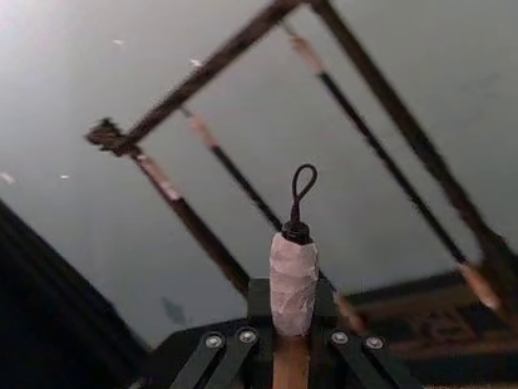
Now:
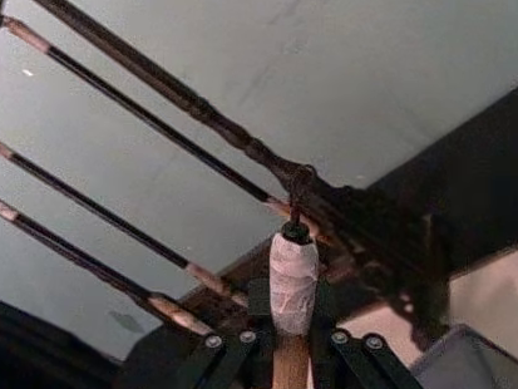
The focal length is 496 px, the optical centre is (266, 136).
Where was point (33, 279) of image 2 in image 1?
[101, 244]
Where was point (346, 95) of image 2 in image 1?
[505, 174]
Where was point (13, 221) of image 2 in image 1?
[172, 201]
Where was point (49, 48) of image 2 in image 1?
[321, 72]
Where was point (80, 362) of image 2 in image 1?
[113, 334]
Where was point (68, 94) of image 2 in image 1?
[226, 93]
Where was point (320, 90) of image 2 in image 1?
[481, 162]
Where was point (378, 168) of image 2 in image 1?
hidden
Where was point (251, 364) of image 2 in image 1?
on the gripper
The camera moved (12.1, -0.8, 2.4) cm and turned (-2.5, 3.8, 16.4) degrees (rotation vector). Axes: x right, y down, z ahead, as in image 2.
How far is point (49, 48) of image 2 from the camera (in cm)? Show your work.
In image 1: (321, 72)
Lens distortion: small
Without the rotation = (321, 72) rotated by (2.5, -3.8, -16.4) degrees = (265, 42)
Shift in x = 265 - 49 = 216 px
Pixels from centre = 265 - 266 = -1 px
Depth = (focal length × move right - pixels from centre × move ahead) / shift = (496 × 12.1 - (-1) × 2.4) / 216 = (6001.6 - (-2.4)) / 216 = 6004 / 216 = 27.8 cm
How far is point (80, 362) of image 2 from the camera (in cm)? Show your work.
In image 1: (113, 334)
Lens distortion: small
Without the rotation = (113, 334) rotated by (2.5, -3.8, -16.4) degrees = (140, 353)
Shift in x = 140 - 80 = 60 px
Pixels from centre = 140 - 266 = -126 px
Depth = (focal length × move right - pixels from centre × move ahead) / shift = (496 × 12.1 - (-126) × 2.4) / 60 = (6001.6 - (-302.4)) / 60 = 6304 / 60 = 105.1 cm
